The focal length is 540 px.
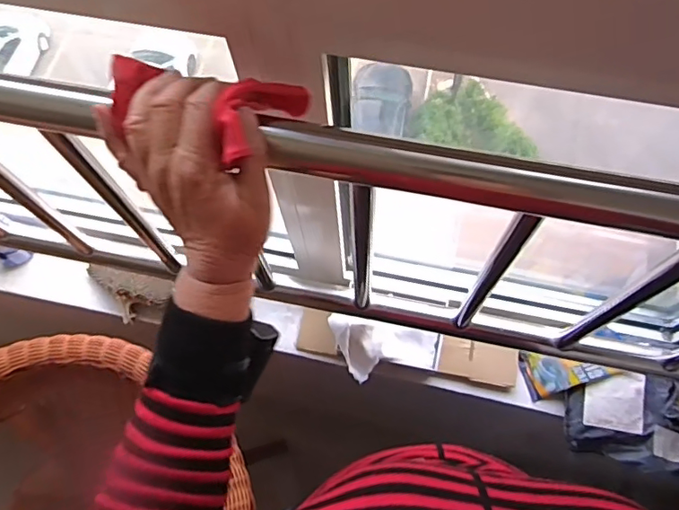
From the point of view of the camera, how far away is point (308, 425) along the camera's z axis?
1.538 metres

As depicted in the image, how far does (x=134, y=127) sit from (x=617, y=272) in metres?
0.756

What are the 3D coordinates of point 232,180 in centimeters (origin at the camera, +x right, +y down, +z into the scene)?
(-7.2, -5.0, 36.2)

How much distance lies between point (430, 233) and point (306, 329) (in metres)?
0.256

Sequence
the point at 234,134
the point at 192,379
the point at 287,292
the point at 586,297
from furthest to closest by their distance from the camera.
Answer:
the point at 586,297 > the point at 287,292 > the point at 192,379 > the point at 234,134

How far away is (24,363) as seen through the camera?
0.846m

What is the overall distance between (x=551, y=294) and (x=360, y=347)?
309 mm

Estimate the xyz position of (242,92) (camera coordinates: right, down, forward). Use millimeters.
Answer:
(-65, -110, 363)

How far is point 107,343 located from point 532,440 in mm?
1014

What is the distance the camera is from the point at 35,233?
784mm

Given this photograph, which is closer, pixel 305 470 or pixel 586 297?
pixel 586 297

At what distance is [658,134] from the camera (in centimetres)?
51.3

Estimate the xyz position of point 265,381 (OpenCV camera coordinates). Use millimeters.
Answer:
(-207, 356, 1519)

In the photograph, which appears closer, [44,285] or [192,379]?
[192,379]

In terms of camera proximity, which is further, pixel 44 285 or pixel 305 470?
pixel 305 470

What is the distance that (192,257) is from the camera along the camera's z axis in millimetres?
388

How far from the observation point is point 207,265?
0.378 m

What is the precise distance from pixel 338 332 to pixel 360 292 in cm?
15.0

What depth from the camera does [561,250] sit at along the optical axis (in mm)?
861

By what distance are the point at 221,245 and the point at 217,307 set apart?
0.156 ft

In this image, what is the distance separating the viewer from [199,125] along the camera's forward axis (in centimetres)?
35.0

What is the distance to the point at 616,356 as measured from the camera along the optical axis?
0.686 metres

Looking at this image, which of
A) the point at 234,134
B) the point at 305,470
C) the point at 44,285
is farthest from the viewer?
the point at 305,470
